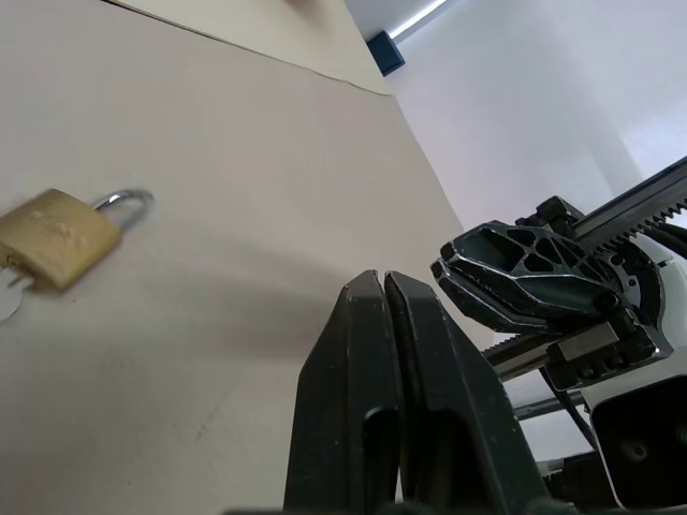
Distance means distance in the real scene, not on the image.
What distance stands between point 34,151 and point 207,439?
0.11 meters

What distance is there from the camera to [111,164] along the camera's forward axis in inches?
6.23

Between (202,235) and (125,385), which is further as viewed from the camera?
(202,235)

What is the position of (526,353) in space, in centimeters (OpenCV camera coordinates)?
(6.7, 3.4, 15.3)

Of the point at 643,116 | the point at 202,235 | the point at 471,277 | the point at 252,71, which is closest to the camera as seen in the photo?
the point at 471,277

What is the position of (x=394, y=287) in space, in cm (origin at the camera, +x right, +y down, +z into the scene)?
(1.0, 0.5, 8.3)

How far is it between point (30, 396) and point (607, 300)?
0.17m

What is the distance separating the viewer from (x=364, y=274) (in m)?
0.09

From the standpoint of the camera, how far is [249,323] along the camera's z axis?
18.7 cm

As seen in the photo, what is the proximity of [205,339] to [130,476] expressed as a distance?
0.06m

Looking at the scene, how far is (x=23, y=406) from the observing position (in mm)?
105

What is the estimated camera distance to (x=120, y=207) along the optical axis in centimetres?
15.4

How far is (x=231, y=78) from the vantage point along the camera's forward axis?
268 millimetres

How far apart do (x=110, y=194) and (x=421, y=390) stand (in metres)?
0.14

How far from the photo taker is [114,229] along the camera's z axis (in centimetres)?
14.1

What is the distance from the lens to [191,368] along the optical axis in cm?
15.2

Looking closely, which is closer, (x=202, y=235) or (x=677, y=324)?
(x=677, y=324)
